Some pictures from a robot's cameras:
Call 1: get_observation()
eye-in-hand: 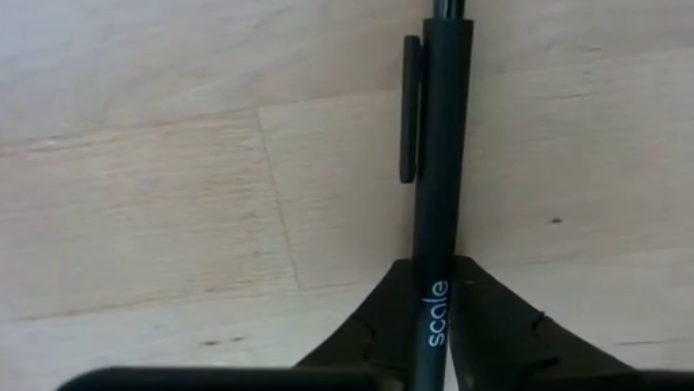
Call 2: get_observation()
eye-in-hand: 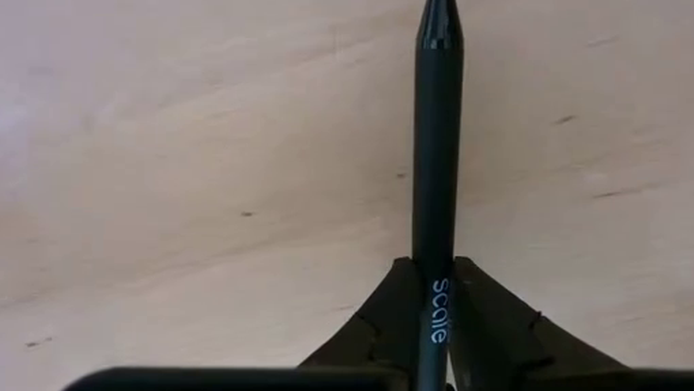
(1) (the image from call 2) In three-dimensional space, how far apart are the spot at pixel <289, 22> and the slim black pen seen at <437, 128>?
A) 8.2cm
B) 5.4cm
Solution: B
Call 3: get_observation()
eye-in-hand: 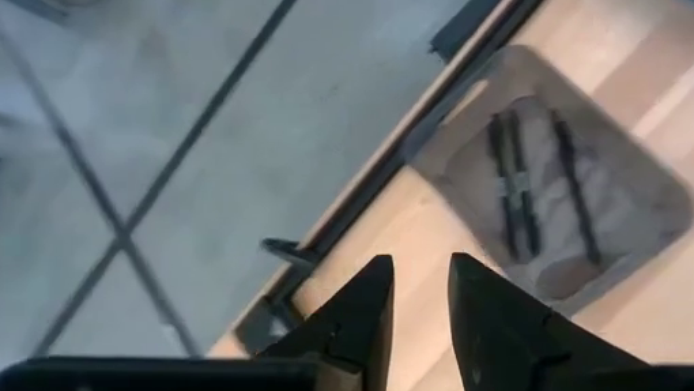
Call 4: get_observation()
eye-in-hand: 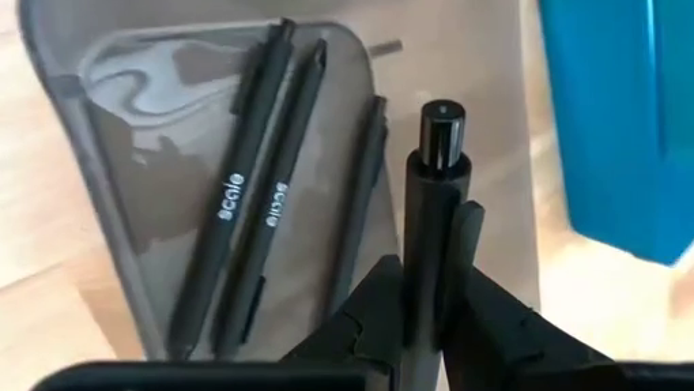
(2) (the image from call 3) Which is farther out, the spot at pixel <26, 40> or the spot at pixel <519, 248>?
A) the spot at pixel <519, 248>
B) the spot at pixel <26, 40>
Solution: B
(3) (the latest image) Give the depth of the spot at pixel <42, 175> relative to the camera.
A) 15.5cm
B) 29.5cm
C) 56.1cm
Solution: A
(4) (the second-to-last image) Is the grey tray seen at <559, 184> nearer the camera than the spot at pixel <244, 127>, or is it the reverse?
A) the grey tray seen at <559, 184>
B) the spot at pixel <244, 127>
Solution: A
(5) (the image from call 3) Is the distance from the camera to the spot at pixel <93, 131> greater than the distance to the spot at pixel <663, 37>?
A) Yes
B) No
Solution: A
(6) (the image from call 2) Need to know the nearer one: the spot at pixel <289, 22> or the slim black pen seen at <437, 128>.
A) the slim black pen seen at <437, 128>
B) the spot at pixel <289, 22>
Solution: A
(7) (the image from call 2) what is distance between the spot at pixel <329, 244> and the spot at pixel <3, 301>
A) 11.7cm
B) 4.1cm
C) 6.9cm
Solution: A
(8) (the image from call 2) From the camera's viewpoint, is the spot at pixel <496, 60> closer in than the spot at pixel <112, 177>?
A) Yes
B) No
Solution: A
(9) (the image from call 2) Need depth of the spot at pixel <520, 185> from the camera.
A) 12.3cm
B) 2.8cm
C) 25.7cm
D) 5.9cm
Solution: A
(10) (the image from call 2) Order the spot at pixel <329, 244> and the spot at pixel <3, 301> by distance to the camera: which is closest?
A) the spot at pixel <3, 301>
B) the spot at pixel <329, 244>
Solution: B
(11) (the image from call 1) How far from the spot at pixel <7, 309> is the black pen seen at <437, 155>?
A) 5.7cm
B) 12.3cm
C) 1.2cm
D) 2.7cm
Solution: B
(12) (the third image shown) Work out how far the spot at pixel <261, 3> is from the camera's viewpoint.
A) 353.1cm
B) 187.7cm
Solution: B
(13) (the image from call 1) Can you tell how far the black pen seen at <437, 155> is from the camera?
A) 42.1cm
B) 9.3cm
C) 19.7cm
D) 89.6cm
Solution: B
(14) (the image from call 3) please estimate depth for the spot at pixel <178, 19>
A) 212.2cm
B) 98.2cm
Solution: A
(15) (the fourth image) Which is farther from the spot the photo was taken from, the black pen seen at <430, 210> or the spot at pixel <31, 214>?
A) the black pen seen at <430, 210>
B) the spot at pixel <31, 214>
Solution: B
